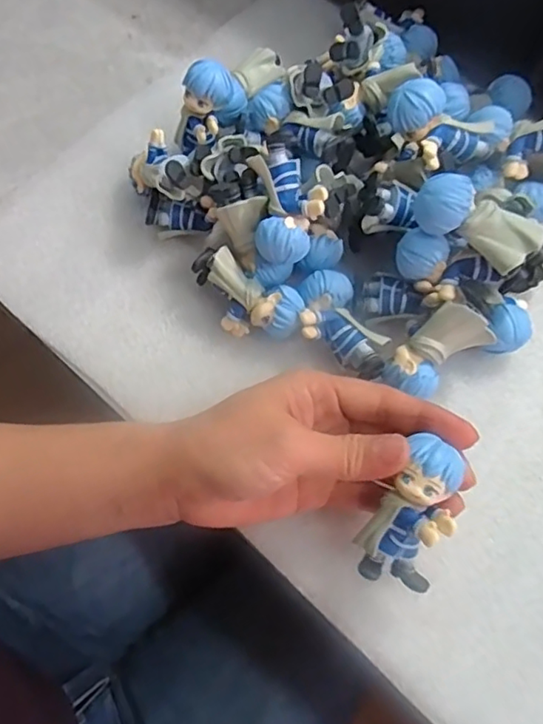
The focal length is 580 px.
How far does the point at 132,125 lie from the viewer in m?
0.368

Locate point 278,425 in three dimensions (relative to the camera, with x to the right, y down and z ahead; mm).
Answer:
(2, 26, 245)

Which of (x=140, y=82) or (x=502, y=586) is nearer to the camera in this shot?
(x=502, y=586)

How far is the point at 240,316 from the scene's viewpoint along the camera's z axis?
31.0 centimetres

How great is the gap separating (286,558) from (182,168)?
0.203 m

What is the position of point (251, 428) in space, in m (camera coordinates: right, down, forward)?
(-0.010, 0.027, 0.246)

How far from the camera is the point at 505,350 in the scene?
12.18 inches

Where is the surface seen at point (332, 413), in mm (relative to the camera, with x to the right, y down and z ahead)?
(26, 22, 266)

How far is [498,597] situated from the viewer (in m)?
0.284

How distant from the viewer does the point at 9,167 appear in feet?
1.167

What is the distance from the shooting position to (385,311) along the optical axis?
31.5cm

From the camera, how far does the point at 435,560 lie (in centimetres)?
29.1

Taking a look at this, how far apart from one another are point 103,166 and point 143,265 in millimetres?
77

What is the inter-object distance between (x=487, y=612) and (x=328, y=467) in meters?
0.109

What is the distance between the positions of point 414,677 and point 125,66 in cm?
40.4

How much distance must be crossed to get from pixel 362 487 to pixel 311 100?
0.207m

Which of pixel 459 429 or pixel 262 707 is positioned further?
pixel 262 707

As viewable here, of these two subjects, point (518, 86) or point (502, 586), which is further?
point (518, 86)

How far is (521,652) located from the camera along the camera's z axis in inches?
10.86

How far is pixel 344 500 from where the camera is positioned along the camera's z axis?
284 mm

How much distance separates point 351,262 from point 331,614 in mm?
190

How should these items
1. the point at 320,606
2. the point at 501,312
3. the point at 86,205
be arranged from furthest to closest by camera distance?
the point at 86,205
the point at 501,312
the point at 320,606

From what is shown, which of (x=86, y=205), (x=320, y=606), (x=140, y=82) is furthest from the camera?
(x=140, y=82)
